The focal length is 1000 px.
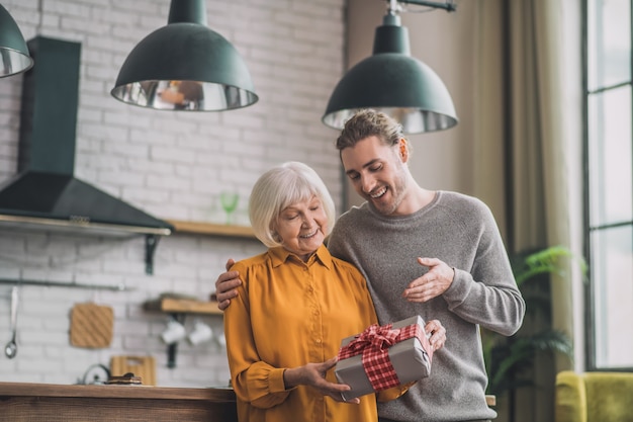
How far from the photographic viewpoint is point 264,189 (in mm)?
2498

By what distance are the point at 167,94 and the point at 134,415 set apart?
1.46m

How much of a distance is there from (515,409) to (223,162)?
2449 millimetres

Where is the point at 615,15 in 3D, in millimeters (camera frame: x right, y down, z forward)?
(1720, -1123, 5781)

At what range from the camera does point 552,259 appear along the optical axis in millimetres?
5535

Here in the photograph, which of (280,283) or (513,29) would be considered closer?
(280,283)

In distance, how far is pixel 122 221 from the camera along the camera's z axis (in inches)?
225

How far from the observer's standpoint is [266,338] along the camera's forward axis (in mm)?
2418

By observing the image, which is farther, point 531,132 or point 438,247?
point 531,132

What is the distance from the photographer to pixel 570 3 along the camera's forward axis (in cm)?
596

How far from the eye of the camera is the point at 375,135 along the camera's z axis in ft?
8.46

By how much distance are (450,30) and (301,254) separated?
4.23 m

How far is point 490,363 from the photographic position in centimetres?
559

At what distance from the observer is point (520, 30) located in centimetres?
609

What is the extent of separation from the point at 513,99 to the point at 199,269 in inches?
88.5

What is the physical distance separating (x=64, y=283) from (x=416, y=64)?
9.98ft

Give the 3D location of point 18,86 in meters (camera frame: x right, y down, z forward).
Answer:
(-1.82, -0.76, 6.12)

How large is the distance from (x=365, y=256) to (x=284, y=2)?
4688 mm

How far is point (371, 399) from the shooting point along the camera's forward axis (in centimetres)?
247

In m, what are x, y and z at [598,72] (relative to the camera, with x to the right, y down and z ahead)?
(1.65, -0.81, 5.89)
